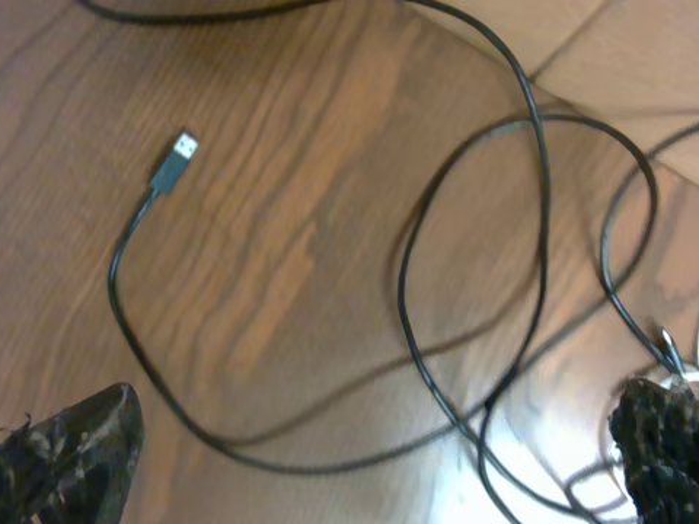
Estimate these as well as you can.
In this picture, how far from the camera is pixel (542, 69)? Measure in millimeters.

Looks like 299 millimeters.

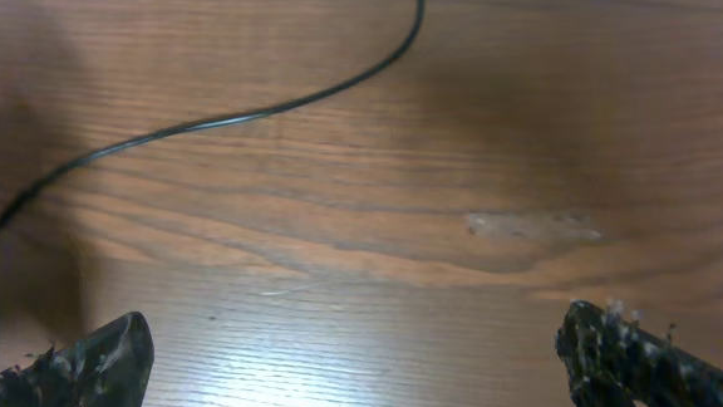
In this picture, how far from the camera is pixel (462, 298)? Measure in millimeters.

Looks like 262 millimeters.

